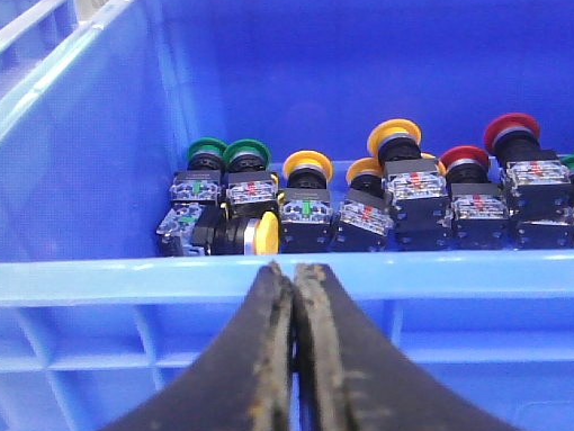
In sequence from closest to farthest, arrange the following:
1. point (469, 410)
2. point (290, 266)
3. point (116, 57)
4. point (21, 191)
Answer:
point (469, 410) < point (290, 266) < point (21, 191) < point (116, 57)

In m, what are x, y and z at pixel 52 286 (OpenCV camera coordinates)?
(-0.060, 0.018, 0.144)

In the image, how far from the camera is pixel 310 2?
39.2cm

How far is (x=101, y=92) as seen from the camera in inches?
11.77

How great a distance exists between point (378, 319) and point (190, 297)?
5.3cm

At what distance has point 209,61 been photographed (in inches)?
16.56

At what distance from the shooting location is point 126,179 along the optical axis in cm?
33.4

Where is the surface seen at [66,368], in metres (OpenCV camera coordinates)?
(-0.064, 0.044, 0.167)

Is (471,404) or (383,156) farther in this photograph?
(383,156)

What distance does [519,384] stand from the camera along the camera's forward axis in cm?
17.7

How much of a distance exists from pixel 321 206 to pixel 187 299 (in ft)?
0.819

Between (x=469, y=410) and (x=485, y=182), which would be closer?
(x=469, y=410)

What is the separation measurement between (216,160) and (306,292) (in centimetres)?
33.2

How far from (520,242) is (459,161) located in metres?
0.076

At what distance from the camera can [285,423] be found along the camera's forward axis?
0.256ft

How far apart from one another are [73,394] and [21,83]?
0.137 metres

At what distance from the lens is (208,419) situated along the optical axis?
0.069m

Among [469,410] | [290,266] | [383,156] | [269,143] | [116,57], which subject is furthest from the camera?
[269,143]

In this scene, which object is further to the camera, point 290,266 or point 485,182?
point 485,182

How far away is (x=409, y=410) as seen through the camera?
0.070 meters

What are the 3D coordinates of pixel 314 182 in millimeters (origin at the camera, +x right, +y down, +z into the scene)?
(21, -24, 410)

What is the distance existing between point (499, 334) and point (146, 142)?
27.6 cm

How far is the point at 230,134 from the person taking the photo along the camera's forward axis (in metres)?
0.459
